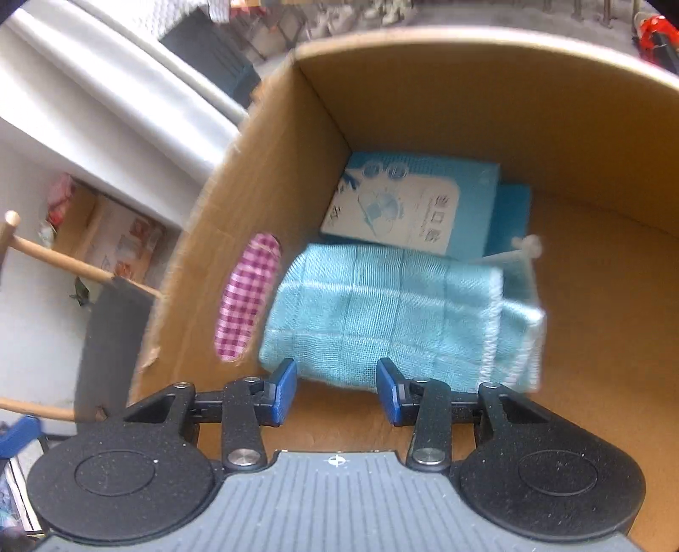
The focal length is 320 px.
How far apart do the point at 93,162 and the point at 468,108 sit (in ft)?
3.26

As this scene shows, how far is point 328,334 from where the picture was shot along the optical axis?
0.555 feet

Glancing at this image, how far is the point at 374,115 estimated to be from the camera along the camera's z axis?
0.17 metres

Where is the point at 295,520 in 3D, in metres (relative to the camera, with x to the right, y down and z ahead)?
(-0.007, 0.040, 0.044)

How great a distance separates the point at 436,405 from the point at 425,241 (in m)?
0.11

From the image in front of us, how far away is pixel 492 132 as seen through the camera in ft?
0.47

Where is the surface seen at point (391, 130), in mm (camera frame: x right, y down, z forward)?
(33, -98, 179)

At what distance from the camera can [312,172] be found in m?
0.19

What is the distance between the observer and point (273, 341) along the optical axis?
0.591 ft

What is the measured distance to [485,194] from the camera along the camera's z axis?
162mm

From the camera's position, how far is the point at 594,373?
0.418 feet

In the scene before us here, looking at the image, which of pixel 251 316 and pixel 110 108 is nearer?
pixel 251 316

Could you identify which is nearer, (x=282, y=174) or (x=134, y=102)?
(x=282, y=174)

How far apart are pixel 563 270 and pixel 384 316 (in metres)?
0.11

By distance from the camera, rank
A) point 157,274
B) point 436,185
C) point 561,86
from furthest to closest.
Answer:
point 157,274, point 436,185, point 561,86

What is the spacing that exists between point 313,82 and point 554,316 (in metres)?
0.19

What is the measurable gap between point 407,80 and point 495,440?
16.0 centimetres

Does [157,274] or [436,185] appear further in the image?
[157,274]

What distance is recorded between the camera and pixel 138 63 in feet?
1.90

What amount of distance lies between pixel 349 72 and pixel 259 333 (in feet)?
0.52

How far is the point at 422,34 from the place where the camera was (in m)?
0.11

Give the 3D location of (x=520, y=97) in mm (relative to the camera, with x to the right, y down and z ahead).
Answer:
(86, -90, 111)

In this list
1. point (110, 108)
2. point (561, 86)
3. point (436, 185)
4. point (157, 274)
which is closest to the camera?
point (561, 86)
